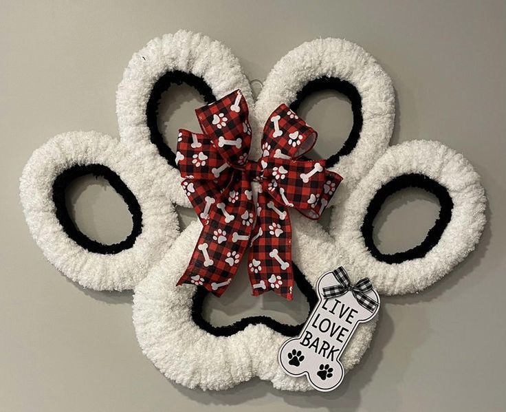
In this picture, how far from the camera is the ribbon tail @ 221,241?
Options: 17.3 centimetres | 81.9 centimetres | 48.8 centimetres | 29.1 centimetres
81.9 centimetres
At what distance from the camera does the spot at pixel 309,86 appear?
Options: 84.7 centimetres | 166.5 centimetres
84.7 centimetres
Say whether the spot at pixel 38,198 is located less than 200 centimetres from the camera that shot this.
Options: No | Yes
Yes
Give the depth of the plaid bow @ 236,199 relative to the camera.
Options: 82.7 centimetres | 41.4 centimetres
82.7 centimetres
